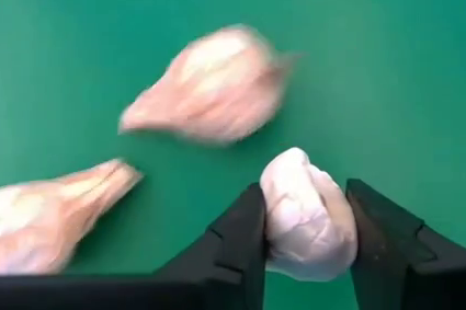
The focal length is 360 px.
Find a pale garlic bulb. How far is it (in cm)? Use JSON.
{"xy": [212, 99], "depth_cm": 11.2}
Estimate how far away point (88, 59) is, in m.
0.16
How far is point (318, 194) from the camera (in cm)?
9.1
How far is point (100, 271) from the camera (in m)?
0.14
